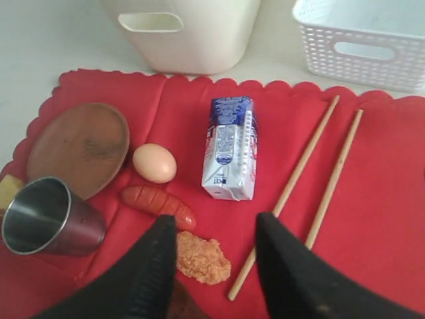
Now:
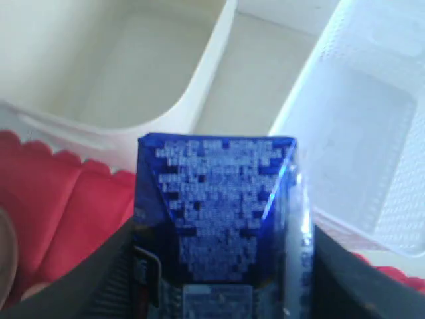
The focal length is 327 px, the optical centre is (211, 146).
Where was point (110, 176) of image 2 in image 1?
[189, 81]
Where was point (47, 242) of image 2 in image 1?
[148, 130]
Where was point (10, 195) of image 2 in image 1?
[121, 105]
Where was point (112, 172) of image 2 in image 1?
[191, 79]
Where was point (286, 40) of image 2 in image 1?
out of view
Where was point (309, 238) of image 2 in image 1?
moved
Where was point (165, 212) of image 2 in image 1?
moved
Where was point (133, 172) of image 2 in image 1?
[206, 75]
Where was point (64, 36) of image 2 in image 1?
out of view
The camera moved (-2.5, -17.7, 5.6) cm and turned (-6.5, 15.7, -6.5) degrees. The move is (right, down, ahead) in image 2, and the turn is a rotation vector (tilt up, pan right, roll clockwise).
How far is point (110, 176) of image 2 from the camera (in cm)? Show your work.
In image 1: (189, 81)
Lens distortion: small
Corrected for the turn = (189, 81) rotated by (6.5, -15.7, 6.5) degrees = (103, 29)
Disparity in y = 29 - 176 = -147 px
Pixels from centre = 29 - 146 = -117 px
Depth = (focal length * move down - pixels from centre * move ahead) / disparity = (327 * (-17.7) - (-117) * 5.6) / (-147) = (-5787.9 - (-655.2)) / (-147) = -5132.7 / (-147) = 34.9 cm
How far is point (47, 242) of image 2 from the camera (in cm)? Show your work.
In image 1: (148, 130)
Lens distortion: small
Corrected for the turn = (148, 130) rotated by (6.5, -15.7, 6.5) degrees = (50, 75)
Disparity in y = 75 - 242 = -167 px
Pixels from centre = 75 - 146 = -71 px
Depth = (focal length * move down - pixels from centre * move ahead) / disparity = (327 * (-17.7) - (-71) * 5.6) / (-167) = (-5787.9 - (-397.6)) / (-167) = -5390.3 / (-167) = 32.3 cm
